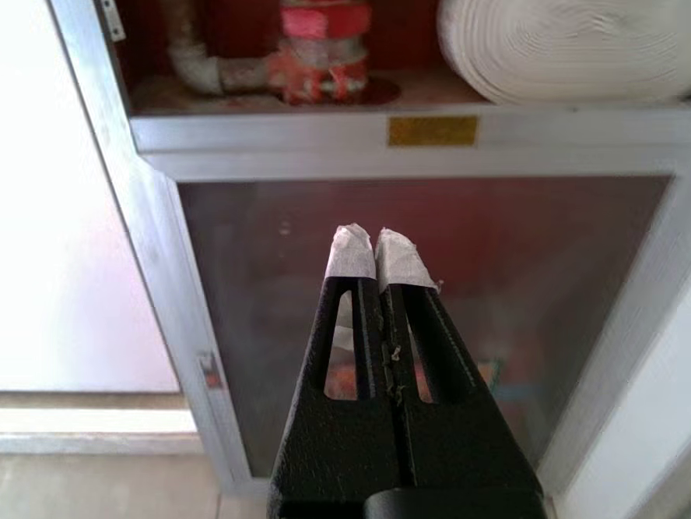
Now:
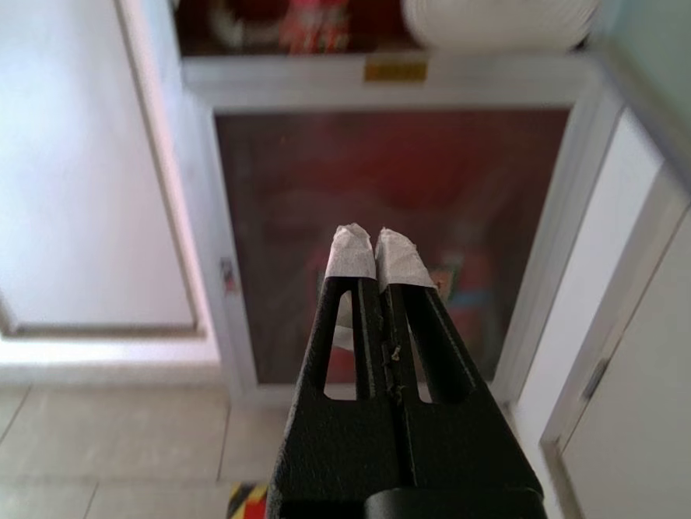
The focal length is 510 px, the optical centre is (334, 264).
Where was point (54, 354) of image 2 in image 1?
[18, 421]
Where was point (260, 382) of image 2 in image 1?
[254, 475]
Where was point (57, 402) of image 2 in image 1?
[24, 476]
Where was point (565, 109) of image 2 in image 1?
[663, 176]
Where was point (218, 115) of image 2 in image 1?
[182, 183]
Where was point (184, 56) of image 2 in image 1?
[132, 113]
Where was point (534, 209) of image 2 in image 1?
[609, 296]
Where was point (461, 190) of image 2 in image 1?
[514, 275]
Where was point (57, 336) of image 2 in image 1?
[21, 403]
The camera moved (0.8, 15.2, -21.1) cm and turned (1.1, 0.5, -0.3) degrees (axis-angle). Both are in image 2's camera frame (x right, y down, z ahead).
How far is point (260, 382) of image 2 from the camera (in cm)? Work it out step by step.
In image 1: (254, 475)
Lens distortion: small
Corrected for the turn = (254, 475) rotated by (-1.1, -0.5, 0.3) degrees = (248, 486)
Shift in y = 486 - 382 = 104 px
Pixels from centre = 486 - 264 = 222 px
Depth = (focal length * move down - pixels from centre * move ahead) / shift = (510 * 15.2 - 222 * (-21.1)) / 104 = (7752 - (-4684.2)) / 104 = 12436.2 / 104 = 119.6 cm
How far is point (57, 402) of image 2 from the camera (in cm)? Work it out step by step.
In image 1: (24, 476)
Lens distortion: small
Corrected for the turn = (24, 476) rotated by (-1.1, -0.5, 0.3) degrees = (14, 487)
Shift in y = 487 - 402 = 85 px
Pixels from centre = 487 - 264 = 223 px
Depth = (focal length * move down - pixels from centre * move ahead) / shift = (510 * 15.2 - 223 * (-21.1)) / 85 = (7752 - (-4705.3)) / 85 = 12457.3 / 85 = 146.6 cm
